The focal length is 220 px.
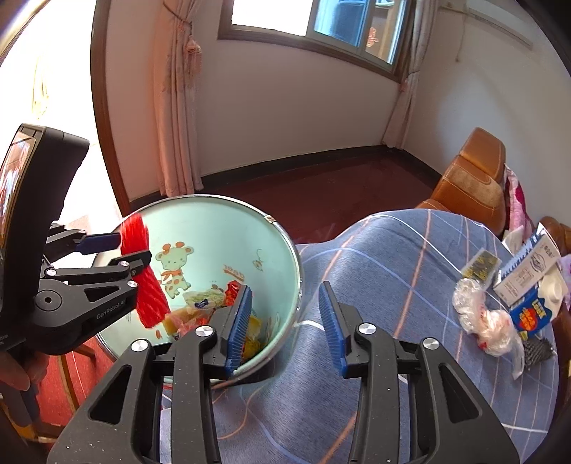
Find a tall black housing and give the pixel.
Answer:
(39, 167)

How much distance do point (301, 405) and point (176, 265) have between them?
0.272 metres

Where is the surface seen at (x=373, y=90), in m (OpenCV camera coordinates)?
(0.772, -1.221, 1.474)

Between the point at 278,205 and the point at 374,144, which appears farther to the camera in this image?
the point at 374,144

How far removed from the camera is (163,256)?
28.2 cm

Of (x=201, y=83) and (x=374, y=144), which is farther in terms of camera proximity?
(x=374, y=144)

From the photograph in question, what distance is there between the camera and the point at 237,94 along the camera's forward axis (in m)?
0.928

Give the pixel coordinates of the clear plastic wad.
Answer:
[486,321]

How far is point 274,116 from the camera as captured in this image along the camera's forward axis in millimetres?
1163

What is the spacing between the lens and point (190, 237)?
0.292m

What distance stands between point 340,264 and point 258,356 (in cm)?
11.4

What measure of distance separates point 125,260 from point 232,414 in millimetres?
169

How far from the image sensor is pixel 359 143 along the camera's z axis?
1.870m

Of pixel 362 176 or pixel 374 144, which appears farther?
pixel 374 144

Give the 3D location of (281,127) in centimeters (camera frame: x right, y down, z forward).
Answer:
(-0.7, -65.4, 125.1)

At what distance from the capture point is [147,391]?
0.148 feet

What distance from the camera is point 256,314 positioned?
1.105ft

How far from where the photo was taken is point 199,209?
0.264 m

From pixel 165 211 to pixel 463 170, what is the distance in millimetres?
1165
